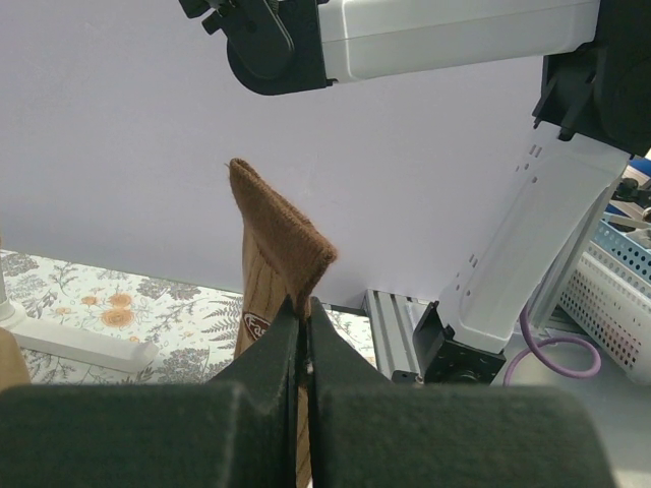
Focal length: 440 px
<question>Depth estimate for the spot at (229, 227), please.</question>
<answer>about 0.716 m</answer>
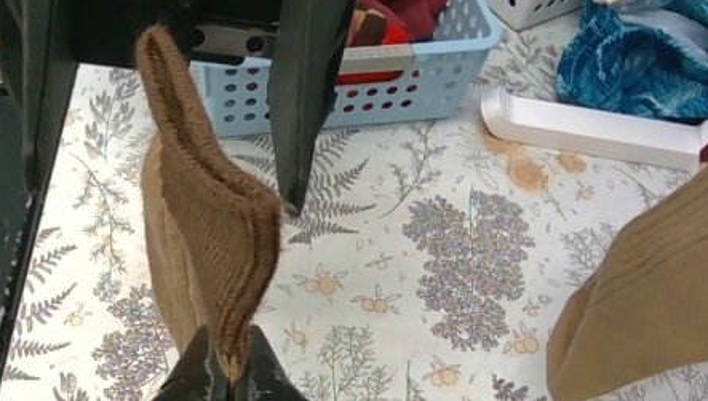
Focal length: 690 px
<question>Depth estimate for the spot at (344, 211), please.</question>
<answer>about 0.496 m</answer>
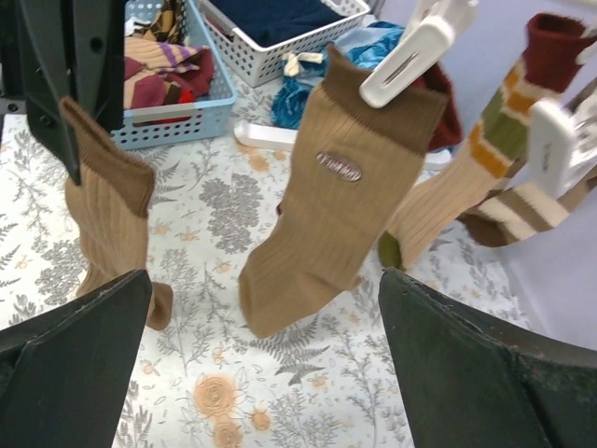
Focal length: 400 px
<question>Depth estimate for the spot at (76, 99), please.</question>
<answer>about 0.217 m</answer>
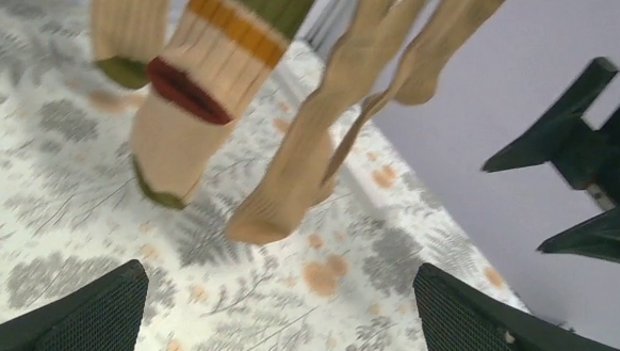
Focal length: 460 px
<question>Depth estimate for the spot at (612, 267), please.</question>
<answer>about 0.735 m</answer>
